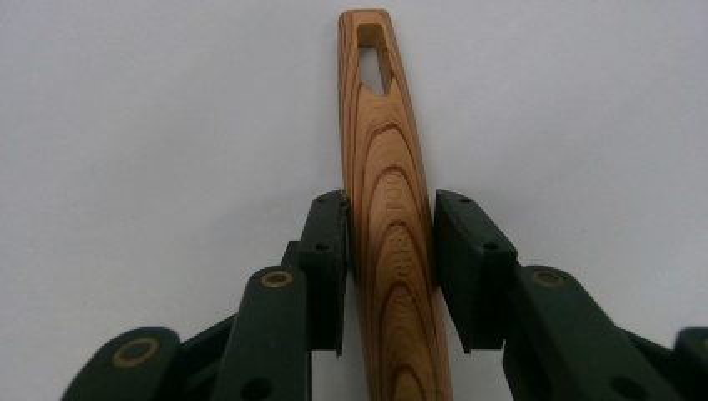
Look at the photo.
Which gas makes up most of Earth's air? Nitrogen
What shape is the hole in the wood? A long, narrow slot
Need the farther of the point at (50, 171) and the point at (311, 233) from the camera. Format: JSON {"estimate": "point at (50, 171)"}
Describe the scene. A robot gripper with two dark jaws is closed around a flat wooden handle with a bold grain pattern. The handle has a slot near its top end and faint lettering pressed into it. The background is a plain, pale surface.
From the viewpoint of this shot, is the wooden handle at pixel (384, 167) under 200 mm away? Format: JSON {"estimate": true}
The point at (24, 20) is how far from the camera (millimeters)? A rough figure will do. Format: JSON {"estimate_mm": 120}
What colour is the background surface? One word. Grey
